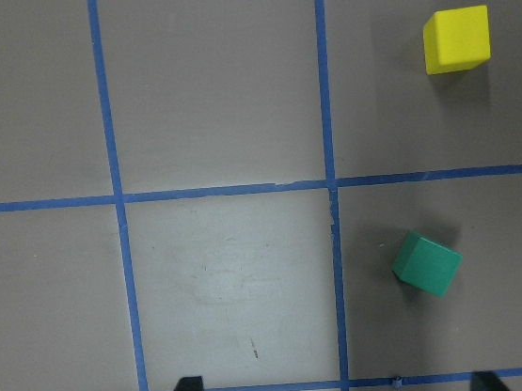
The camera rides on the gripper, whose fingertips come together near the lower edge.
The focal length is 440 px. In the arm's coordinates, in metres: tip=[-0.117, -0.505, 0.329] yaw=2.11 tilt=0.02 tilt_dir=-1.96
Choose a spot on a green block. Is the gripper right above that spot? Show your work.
Green block: at (425, 263)
Going straight down, the gripper lands at: (315, 247)
Error right in the picture ≈ 0.110 m
Error up in the picture ≈ -0.010 m
Picture right, in the arm's axes = (cos(yaw), sin(yaw)) = (cos(2.11), sin(2.11)) = (-0.513, 0.858)
Picture up, in the arm's axes = (-sin(yaw), cos(yaw)) = (-0.858, -0.513)
Move = error right × picture right + error up × picture up = 0.110 × (-0.513, 0.858) + (-0.010) × (-0.858, -0.513) = (-0.048, 0.100) m
Target = tip + move = (-0.117, -0.505) + (-0.048, 0.100) = (-0.165, -0.405) m
Length of the move = √((-0.048)² + 0.100²) = 0.111 m
Lined up (within 0.02 m)? 0.111 ≥ 0.02, so no
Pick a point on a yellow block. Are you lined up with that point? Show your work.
Yellow block: at (454, 33)
Going straight down, the gripper lands at: (315, 247)
Error right in the picture ≈ 0.135 m
Error up in the picture ≈ 0.213 m
Picture right, in the arm's axes = (cos(yaw), sin(yaw)) = (cos(2.11), sin(2.11)) = (-0.513, 0.858)
Picture up, in the arm's axes = (-sin(yaw), cos(yaw)) = (-0.858, -0.513)
Move = error right × picture right + error up × picture up = 0.135 × (-0.513, 0.858) + 0.213 × (-0.858, -0.513) = (-0.252, 0.007) m
Target = tip + move = (-0.117, -0.505) + (-0.252, 0.007) = (-0.369, -0.498) m
Length of the move = √((-0.252)² + 0.007²) = 0.252 m
Lined up (within 0.02 m)? 0.252 ≥ 0.02, so no
